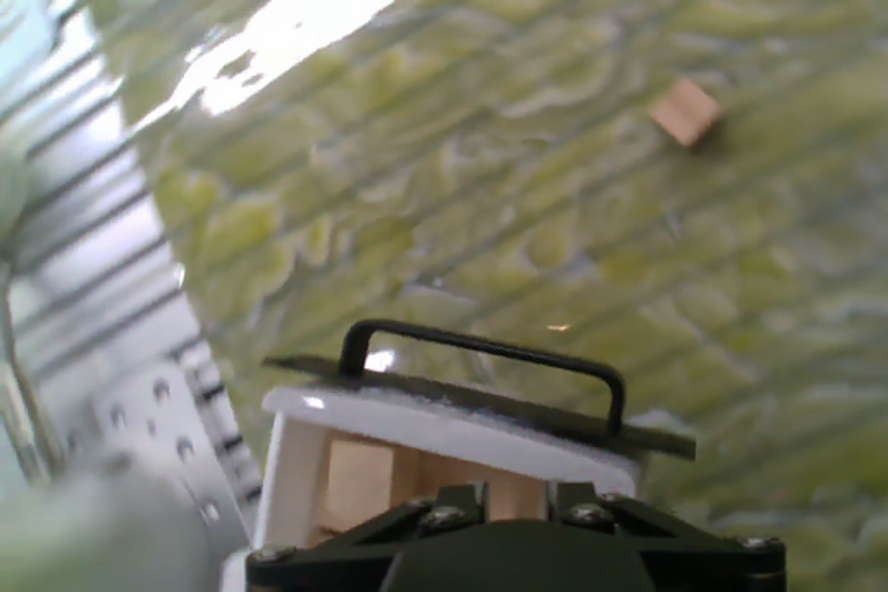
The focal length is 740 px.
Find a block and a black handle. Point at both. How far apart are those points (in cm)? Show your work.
Block: at (684, 112), depth ≈ 44.0 cm
Black handle: at (379, 326), depth ≈ 35.3 cm
Difference in the image plane ≈ 20.4 cm
Depth difference = 44.0 − 35.3 = 8.7 cm
Distance = √(difference in the image plane² + depth difference²) = √(20.4² + 8.7²) = 22.2 cm
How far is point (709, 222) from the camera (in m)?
0.465
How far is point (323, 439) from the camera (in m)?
0.343
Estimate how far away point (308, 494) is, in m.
0.339
